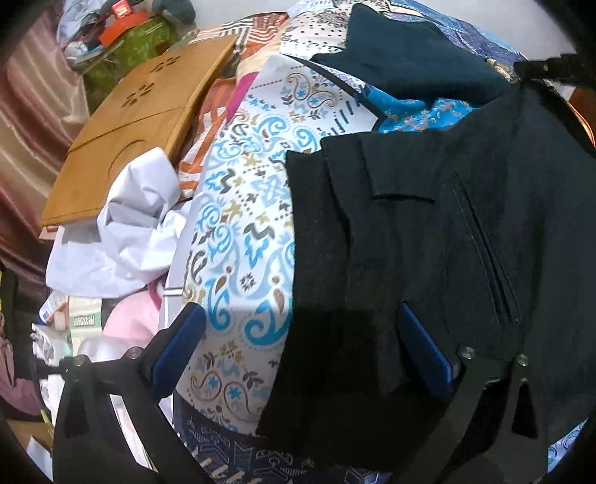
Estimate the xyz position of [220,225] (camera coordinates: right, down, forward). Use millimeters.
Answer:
(-42, -8, 118)

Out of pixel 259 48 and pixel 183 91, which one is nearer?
pixel 183 91

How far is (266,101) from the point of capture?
0.155 metres

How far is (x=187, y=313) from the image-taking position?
0.092 metres

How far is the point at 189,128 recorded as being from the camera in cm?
26.2

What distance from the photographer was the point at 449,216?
0.109m

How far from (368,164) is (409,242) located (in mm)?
48

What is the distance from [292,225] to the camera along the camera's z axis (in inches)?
4.50

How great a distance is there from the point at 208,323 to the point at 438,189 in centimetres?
14.9

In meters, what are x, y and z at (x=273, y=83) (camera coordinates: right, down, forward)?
(-0.019, -0.122, 0.148)

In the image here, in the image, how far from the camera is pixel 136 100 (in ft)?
0.913

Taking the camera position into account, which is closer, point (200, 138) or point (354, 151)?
point (354, 151)

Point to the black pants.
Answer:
[428,260]

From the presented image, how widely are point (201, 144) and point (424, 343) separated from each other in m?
0.313

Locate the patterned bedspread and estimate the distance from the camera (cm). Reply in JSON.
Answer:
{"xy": [242, 223], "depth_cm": 11.5}

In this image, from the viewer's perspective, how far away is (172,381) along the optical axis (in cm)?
6.5

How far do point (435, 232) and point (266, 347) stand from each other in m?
0.103

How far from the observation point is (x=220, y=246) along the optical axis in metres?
0.116
